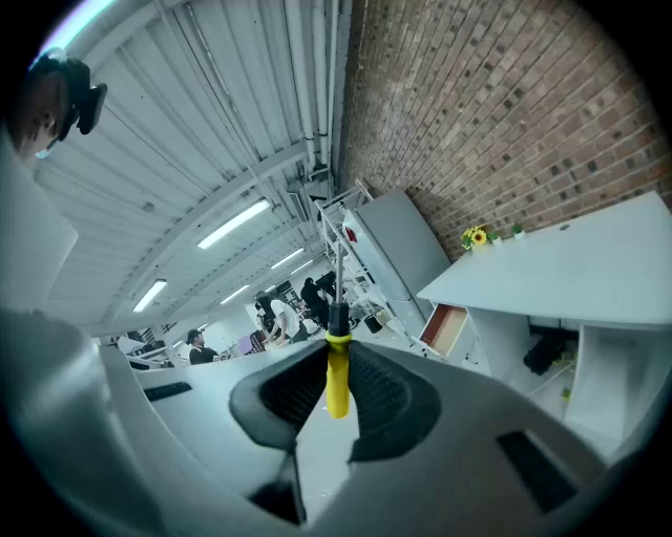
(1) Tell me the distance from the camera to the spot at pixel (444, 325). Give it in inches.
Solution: 34.2 inches.
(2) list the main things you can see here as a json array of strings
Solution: ["screwdriver", "gripper fingers", "white desk", "open drawer", "sunflowers", "fridge-like grey cabinet", "brick wall", "ceiling lights", "people"]
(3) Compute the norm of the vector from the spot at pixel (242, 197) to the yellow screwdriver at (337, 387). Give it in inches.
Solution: 106.6 inches.
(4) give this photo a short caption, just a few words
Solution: gripper holding a screwdriver in a workshop
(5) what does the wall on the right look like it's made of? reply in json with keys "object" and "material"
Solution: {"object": "wall", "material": "brick"}
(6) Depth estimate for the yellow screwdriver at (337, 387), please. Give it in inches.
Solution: 4.1 inches.
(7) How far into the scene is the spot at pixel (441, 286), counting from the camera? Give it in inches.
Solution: 33.0 inches.
